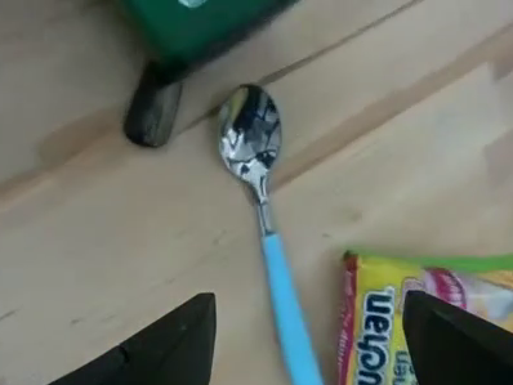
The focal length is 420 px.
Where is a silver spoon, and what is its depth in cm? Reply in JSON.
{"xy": [249, 115], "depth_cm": 17.2}
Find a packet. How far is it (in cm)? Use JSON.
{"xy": [490, 285], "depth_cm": 20.7}
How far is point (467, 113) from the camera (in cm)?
22.8
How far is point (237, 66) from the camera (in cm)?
17.8
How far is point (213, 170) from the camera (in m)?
0.18
